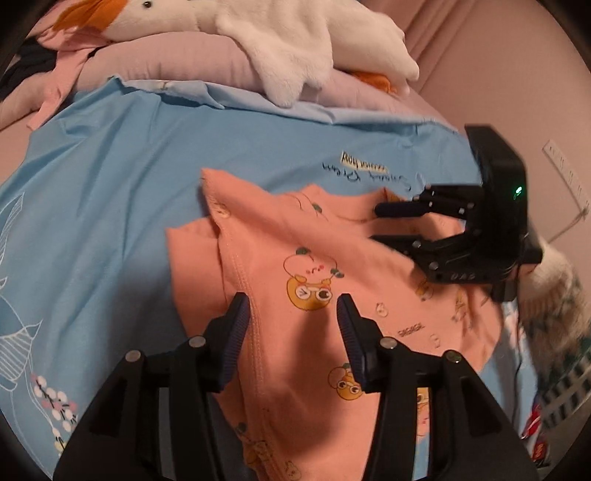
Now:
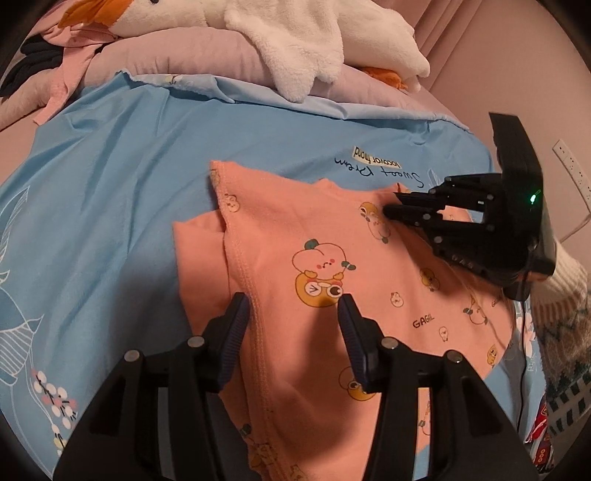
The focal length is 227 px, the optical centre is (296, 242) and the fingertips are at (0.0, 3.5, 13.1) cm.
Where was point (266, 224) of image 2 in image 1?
[257, 230]
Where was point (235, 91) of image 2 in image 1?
[225, 97]
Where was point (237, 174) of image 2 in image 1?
[227, 182]
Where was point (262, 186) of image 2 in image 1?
[250, 195]
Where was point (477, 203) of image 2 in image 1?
[458, 211]
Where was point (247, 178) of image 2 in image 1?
[237, 186]
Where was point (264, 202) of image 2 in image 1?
[254, 210]
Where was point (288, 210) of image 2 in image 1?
[278, 217]
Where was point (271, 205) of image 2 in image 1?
[261, 212]
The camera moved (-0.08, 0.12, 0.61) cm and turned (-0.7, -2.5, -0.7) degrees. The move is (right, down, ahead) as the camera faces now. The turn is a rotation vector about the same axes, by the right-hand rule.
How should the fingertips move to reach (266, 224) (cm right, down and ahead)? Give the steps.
In image 1: (257, 230)
Lens distortion: small
Without the rotation = (257, 230) rotated by (0.7, 2.5, 0.7) degrees = (267, 227)
Disparity in y = 227 - 224 = 3 px, too small to triangulate
Depth by eye ≈ 14.1 cm
Right of the camera = (x - centre x) · depth / focal length = (266 - 296) · 14.1 / 227 = -1.9 cm
Down from the camera = (y - centre y) · depth / focal length = (224 - 242) · 14.1 / 227 = -1.1 cm
Offset = (right, down, depth) - fingertips = (-1.9, -1.1, 14.1) - (0.0, 3.5, 13.1) = (-1.9, -4.6, 1.0) cm
Between the fingers? no
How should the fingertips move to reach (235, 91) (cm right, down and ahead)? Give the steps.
In image 1: (225, 97)
Lens distortion: too large to triangulate
Depth by eye ≈ 23.0 cm
Right of the camera ≈ -7.6 cm
Down from the camera ≈ -18.9 cm
Offset = (right, down, depth) - fingertips = (-7.6, -18.9, 23.0) - (0.0, 3.5, 13.1) = (-7.6, -22.4, 9.9) cm
Between the fingers? no
